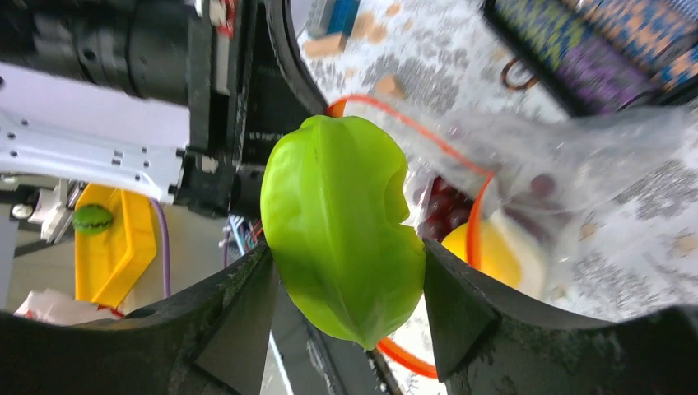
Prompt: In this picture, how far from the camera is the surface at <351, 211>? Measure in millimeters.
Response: Roughly 107 mm from the viewpoint.

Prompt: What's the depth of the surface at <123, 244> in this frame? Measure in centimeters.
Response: About 85.2 cm from the camera.

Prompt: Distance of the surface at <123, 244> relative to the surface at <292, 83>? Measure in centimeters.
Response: Roughly 85.9 cm in a straight line.

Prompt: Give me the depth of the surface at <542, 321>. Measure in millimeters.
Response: I'd estimate 62 mm.

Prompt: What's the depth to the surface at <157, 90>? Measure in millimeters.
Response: 188 mm or so.

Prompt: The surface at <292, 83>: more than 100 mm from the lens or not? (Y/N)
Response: Y

